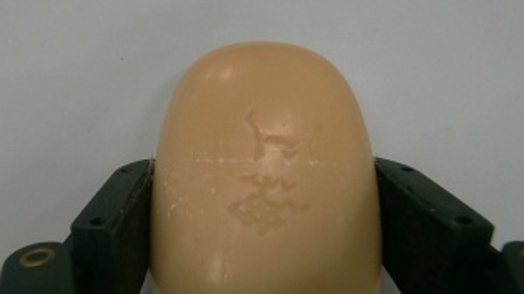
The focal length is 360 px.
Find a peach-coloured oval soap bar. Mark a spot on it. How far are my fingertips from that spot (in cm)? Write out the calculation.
Where the fingertips would meet: pixel (253, 188), depth ≈ 11.4 cm
Peach-coloured oval soap bar: pixel (265, 206), depth ≈ 7.3 cm
Ahead = object depth − fingertip depth = 7.3 − 11.4 = -4.1 cm
Right of the fingertips ≈ -0.1 cm
Down from the fingertips ≈ 0.1 cm
Total distance = √(ahead² + right² + down²) = √((-4.1)² + (-0.1)² + 0.1²) = 4.1 cm
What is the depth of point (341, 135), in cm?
8.1
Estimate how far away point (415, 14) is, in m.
0.135
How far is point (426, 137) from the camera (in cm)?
11.6
